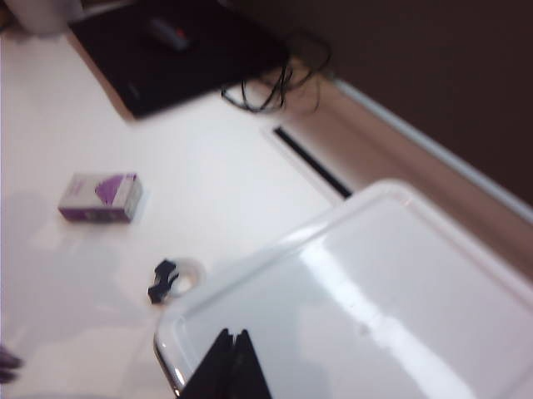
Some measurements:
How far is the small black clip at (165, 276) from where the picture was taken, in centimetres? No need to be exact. Maybe 36 centimetres.
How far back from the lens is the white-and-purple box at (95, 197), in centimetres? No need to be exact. About 42 centimetres from the camera.
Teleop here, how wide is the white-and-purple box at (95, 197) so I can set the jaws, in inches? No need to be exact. I'd put it at 2 inches.
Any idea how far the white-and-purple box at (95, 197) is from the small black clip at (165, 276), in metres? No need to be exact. Roughly 0.13 metres in a straight line.
